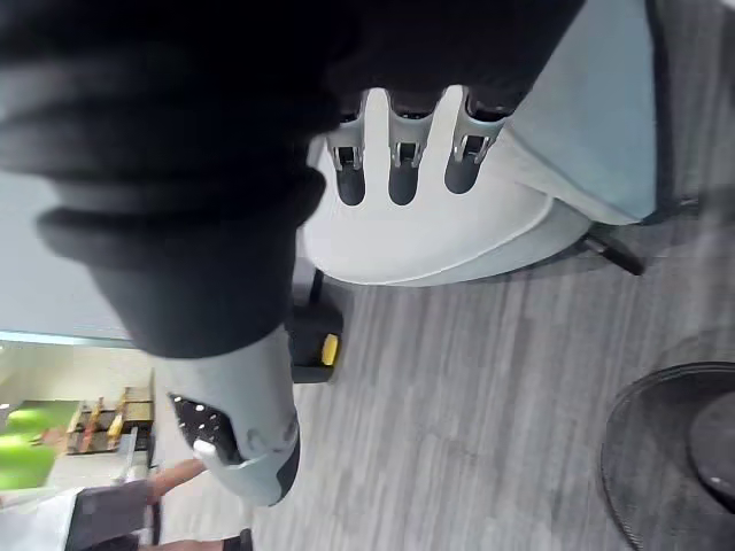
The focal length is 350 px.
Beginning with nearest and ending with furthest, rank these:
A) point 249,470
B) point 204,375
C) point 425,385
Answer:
point 204,375
point 249,470
point 425,385

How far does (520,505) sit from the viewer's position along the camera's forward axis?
2.246ft

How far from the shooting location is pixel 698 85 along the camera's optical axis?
55.2cm

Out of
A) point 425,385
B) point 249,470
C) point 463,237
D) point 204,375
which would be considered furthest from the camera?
point 425,385

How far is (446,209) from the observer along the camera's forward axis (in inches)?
17.61

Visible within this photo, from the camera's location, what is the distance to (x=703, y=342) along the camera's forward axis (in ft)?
1.655

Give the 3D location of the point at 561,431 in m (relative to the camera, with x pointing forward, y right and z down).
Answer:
(0.648, 0.377, 0.267)

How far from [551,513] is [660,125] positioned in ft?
2.340

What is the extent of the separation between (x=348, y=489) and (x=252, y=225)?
4.303ft

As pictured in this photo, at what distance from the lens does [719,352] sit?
487 mm

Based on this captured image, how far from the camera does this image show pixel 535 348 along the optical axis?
71.5 centimetres

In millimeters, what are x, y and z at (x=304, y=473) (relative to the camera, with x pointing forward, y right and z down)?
(1444, -224, 773)

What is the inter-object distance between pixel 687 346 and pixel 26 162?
72.5 centimetres

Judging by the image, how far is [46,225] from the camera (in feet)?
0.151

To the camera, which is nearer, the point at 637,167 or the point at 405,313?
the point at 637,167

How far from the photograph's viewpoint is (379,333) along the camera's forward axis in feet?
3.886

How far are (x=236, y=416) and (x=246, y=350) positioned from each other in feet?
0.052

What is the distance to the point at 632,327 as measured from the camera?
1.915 feet

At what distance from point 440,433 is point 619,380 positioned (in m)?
0.435

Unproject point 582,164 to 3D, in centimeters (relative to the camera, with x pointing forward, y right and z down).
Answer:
(42.1, 27.1, -14.9)

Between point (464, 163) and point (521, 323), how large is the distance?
71.4cm

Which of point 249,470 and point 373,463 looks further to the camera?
point 373,463

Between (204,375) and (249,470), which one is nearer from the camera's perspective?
(204,375)
